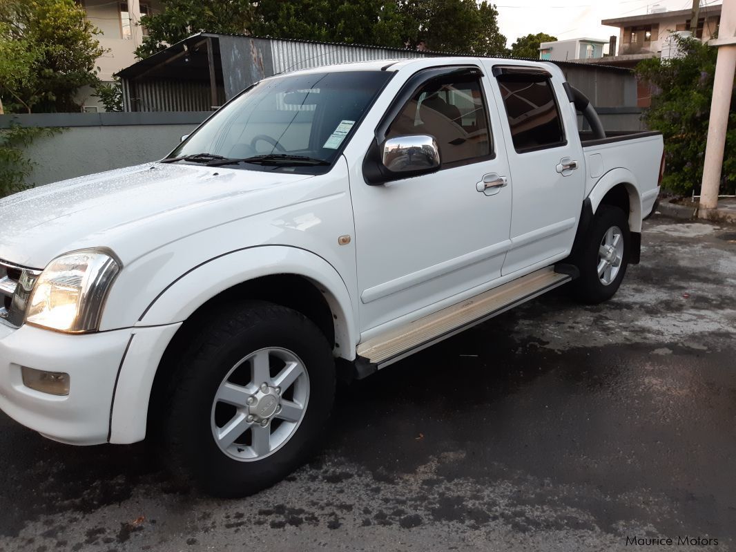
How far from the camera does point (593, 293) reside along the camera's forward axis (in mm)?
4957

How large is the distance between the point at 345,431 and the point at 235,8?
22.3 m

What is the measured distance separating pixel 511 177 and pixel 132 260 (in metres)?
2.31

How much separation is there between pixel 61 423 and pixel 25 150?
6.11m

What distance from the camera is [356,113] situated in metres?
3.15

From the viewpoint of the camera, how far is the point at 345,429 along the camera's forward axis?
3303 millimetres

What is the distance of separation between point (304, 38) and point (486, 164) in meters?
19.8

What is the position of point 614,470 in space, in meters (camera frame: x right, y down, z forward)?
(1.13, 0.89, 2.88)

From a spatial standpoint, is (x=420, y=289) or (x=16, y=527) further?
(x=420, y=289)

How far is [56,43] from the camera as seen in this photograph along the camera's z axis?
2312 centimetres

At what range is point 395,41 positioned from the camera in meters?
23.2

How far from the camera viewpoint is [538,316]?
4984mm

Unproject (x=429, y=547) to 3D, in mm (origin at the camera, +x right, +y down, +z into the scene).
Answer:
(234, 1038, 2400)

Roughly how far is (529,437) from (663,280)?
3.38m

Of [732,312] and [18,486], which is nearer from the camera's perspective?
[18,486]

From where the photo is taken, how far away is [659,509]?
2.60 metres

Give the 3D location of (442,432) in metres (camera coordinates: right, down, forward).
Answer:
(0.38, 0.81, 3.25)

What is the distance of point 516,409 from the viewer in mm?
3479

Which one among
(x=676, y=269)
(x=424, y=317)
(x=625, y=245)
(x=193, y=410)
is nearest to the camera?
(x=193, y=410)

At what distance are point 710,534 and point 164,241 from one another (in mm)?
2367

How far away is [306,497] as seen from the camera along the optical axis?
2.73 metres

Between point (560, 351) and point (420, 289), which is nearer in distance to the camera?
point (420, 289)

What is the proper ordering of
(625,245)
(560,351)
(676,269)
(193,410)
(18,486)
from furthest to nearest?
(676,269) > (625,245) > (560,351) > (18,486) > (193,410)
